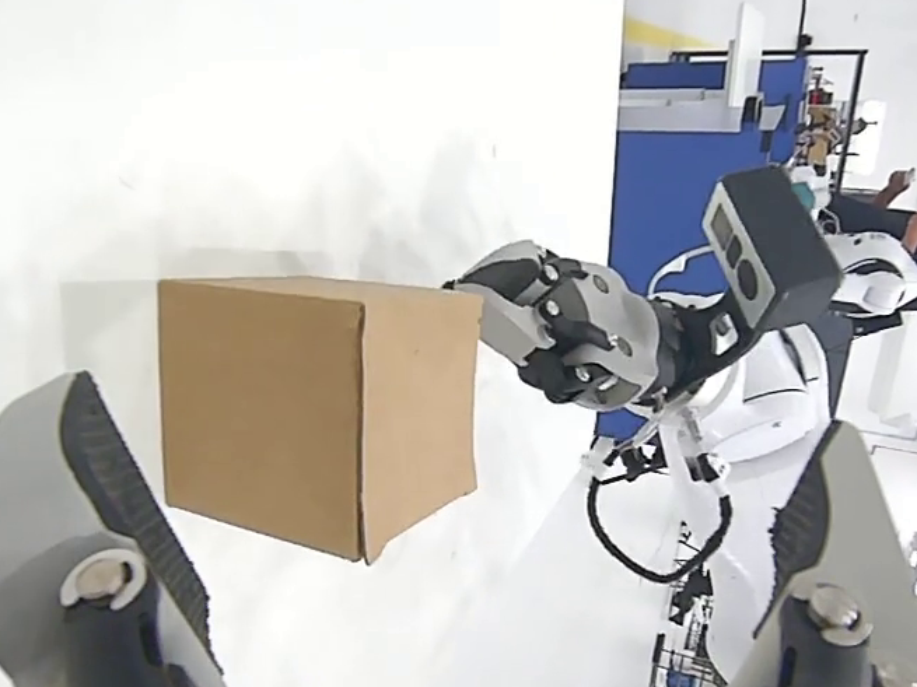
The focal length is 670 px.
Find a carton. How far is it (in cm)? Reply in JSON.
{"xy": [303, 403], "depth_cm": 20.5}
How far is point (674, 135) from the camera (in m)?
1.14
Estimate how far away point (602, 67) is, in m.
0.61
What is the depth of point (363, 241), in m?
0.32
